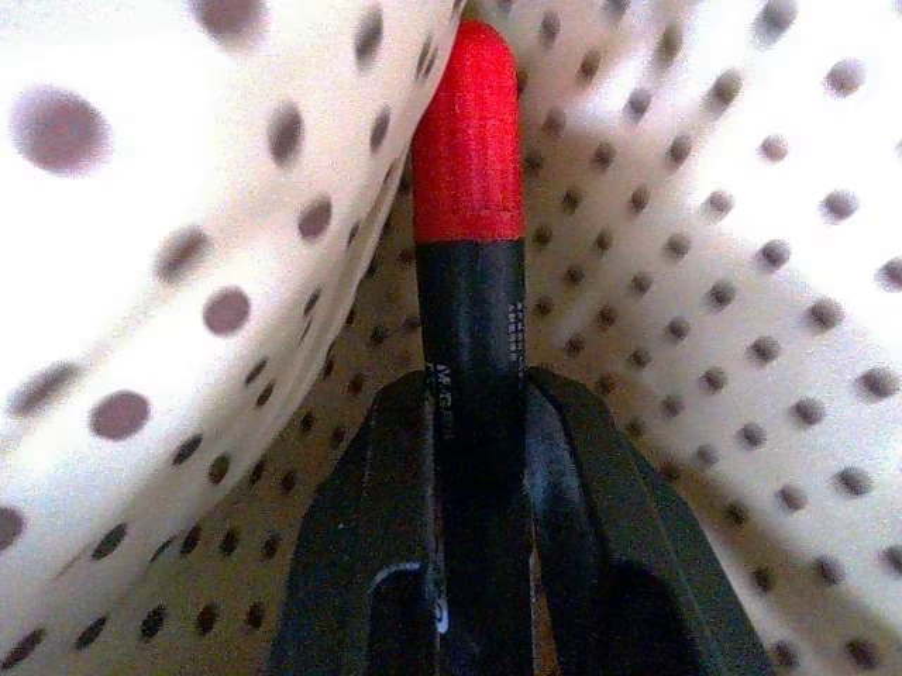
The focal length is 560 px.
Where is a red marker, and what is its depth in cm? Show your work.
Location: (468, 157)
Endpoints: (425, 351), (523, 348)
Size in pixels = √((523 − 425)² + (351 − 348)²) = 98 px
Actual size ≈ 1.6 cm
Distance = focal length × actual size / size in pixels = 560 × 1.6 / 98 = 9.1 cm
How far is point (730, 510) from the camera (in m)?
0.10
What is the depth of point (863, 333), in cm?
8.4
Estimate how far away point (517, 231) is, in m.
0.09
